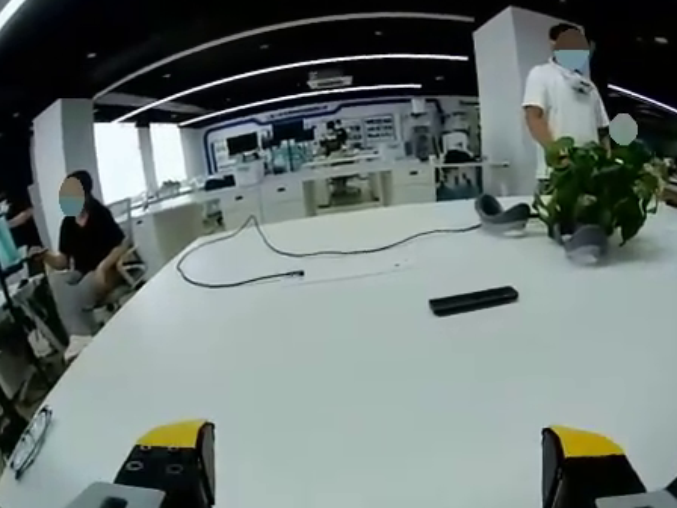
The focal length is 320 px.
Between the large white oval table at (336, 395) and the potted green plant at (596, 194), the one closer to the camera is the large white oval table.
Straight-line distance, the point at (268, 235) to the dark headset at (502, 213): 28.9 inches.
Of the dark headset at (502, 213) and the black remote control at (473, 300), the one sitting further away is the dark headset.
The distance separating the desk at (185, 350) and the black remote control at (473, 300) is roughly 18.8 inches.
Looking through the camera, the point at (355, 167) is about 111.1 inches away.
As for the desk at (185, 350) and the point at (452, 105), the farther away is the point at (452, 105).
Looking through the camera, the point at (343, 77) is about 193.5 inches away.
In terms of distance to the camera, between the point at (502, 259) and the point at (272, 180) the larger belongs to the point at (272, 180).
